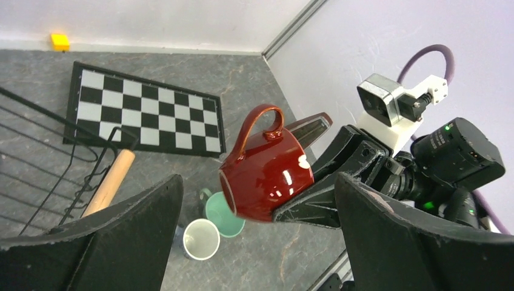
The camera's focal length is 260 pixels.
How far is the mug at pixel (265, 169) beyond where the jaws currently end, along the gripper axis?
~70 mm
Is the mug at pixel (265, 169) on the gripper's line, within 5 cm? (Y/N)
N
